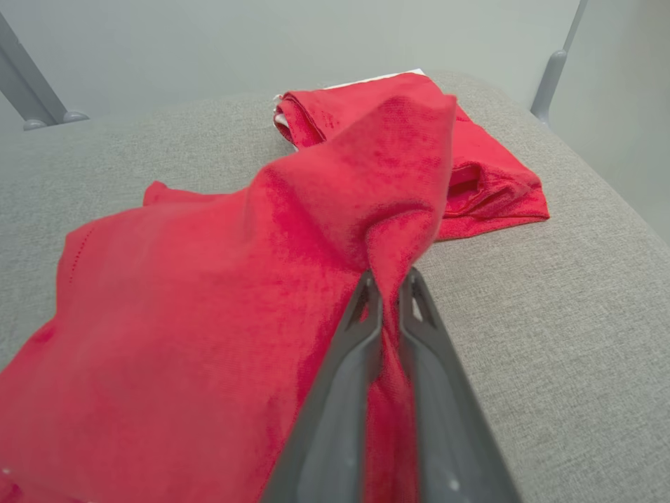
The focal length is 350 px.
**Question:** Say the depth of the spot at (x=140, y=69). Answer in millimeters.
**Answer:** Roughly 598 millimeters.

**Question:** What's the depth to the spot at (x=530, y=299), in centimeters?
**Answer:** Depth: 19.2 centimeters.

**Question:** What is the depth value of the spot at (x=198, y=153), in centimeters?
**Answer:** That's 28.3 centimeters.

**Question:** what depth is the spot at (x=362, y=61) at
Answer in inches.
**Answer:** Approximately 25.1 inches.

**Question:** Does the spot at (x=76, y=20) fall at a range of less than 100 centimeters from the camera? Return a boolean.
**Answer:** true

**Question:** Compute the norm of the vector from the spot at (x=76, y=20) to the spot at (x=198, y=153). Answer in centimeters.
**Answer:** It comes to 45.5 centimeters.

